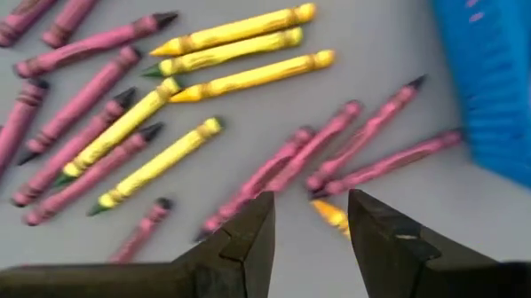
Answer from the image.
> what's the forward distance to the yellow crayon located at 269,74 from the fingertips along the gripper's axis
Around 0.069 m forward.
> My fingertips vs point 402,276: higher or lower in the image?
In the image, the fingertips appear higher than point 402,276.
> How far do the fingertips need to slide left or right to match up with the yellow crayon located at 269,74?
Close to 0.018 m left.
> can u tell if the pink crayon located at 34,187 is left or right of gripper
For the pink crayon located at 34,187, it's left.
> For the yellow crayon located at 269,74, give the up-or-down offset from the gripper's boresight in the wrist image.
Go 0.043 m up.
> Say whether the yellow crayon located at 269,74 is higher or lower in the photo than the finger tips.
The yellow crayon located at 269,74 is higher in the photo.
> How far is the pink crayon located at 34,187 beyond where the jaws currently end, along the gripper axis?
0.048 m from the fingertips.
